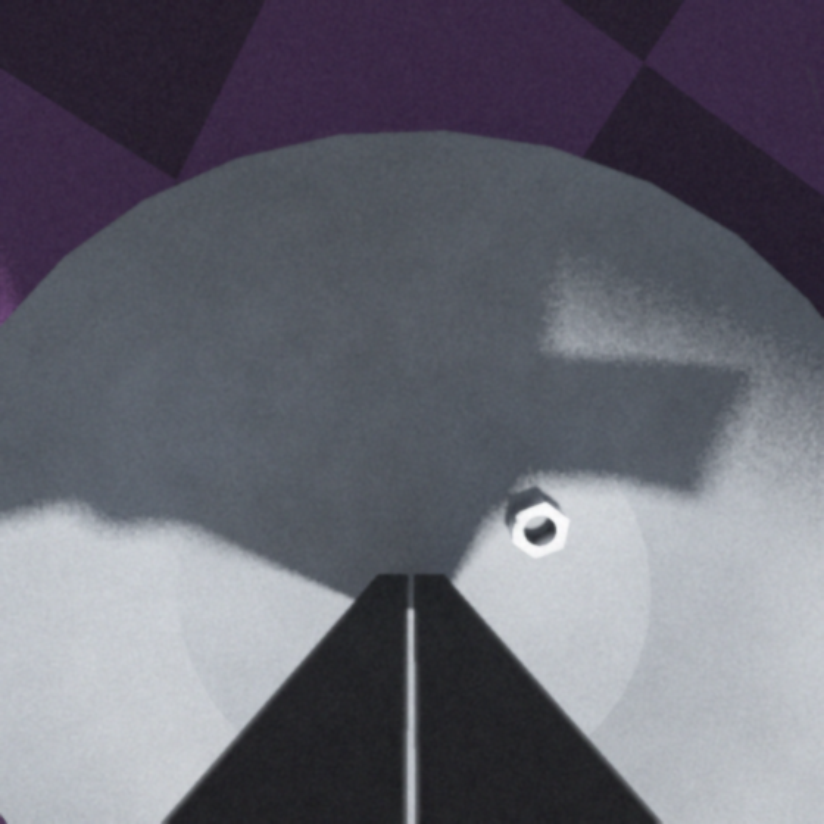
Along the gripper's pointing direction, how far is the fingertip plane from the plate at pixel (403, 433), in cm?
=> 0.5 cm
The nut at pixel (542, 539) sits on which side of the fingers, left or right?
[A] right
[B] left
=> A
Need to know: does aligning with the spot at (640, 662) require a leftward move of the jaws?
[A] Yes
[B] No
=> B
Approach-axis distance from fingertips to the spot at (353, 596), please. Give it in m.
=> 0.007 m
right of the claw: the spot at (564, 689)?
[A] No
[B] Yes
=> B
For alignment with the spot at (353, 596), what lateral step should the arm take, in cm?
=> left: 1.2 cm
